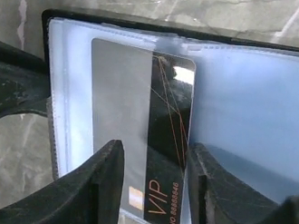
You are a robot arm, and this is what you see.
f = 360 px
### In the approach direction, what's the distance between the fingertips and the dark card near (164, 128) in inches?
0.3 inches

